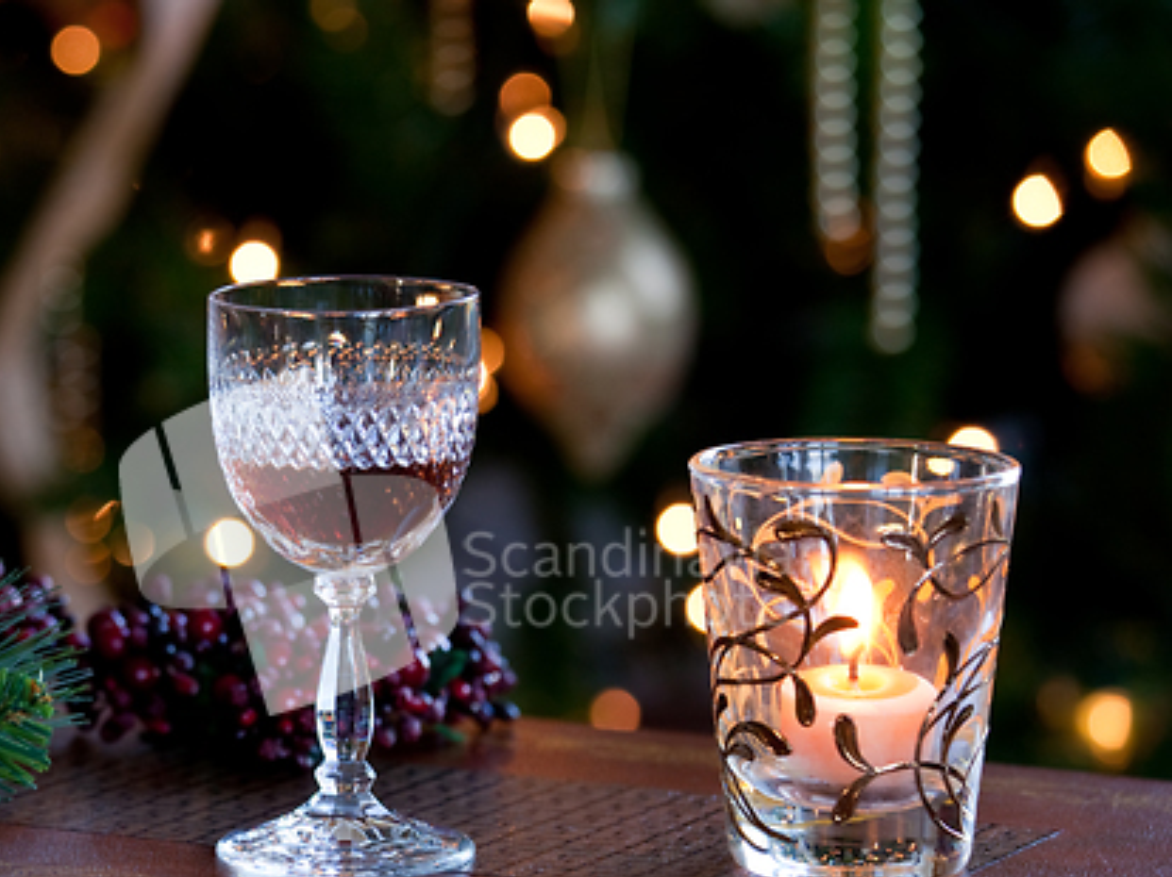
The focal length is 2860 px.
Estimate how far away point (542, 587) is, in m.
1.32
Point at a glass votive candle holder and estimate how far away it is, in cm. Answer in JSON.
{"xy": [850, 649], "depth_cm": 61.9}
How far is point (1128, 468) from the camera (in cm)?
113.1
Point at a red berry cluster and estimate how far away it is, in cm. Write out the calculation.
Pixel: (227, 686)
Opposite edges: (92, 669), (516, 708)
Span in the image = √((516 - 92)² + (708 - 669)²) = 426 px
Real span ≈ 10.9 cm
Distance = focal length · real span / span in the image = 2860 · 10.9 / 426 = 73.2 cm
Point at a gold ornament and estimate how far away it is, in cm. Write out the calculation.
Pixel: (595, 312)
Opposite edges: (595, 151), (595, 479)
Span in the image = 479 - 151 = 328 px
Real span ≈ 12.6 cm
Distance = focal length · real span / span in the image = 2860 · 12.6 / 328 = 109.9 cm
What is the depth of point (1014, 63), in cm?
113.6
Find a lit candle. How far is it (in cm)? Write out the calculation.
Pixel: (853, 697)
Opposite edges: (839, 790), (864, 570)
Span in the image = √((864 - 839)² + (790 - 570)²) = 221 px
Real span ≈ 4.8 cm
Distance = focal length · real span / span in the image = 2860 · 4.8 / 221 = 62.1 cm
